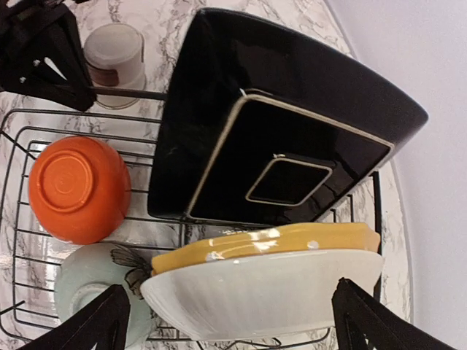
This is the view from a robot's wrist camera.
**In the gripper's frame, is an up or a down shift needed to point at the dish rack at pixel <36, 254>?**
It's down.

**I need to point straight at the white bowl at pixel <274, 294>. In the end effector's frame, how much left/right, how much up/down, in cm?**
It's 2.2 cm right and 2.3 cm down.

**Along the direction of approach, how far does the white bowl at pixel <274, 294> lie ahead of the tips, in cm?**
1.8 cm forward.

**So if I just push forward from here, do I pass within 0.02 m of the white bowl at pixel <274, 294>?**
No

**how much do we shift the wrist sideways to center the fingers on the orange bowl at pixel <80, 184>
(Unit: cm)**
Should be 12.9 cm left.

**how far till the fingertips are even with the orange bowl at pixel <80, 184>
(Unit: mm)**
106 mm ahead.

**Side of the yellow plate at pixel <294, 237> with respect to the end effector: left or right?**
Right!

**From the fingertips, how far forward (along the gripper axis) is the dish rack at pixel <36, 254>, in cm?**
Roughly 9.5 cm ahead of the tips.

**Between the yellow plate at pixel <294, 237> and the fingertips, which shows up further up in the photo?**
The yellow plate at pixel <294, 237> is further up in the photo.

